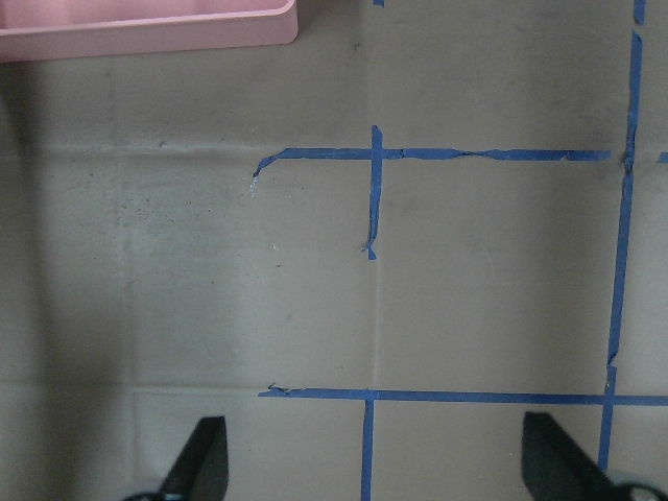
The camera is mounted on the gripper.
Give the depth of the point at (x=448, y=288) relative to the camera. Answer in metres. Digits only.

0.470

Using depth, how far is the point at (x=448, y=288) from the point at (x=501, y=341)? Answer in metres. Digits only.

0.075

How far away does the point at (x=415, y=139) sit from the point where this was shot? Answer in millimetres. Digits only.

453

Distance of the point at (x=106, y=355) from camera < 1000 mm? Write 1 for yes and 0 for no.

1

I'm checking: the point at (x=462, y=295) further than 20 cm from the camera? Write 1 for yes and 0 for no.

1

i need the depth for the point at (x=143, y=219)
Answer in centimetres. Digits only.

46.9

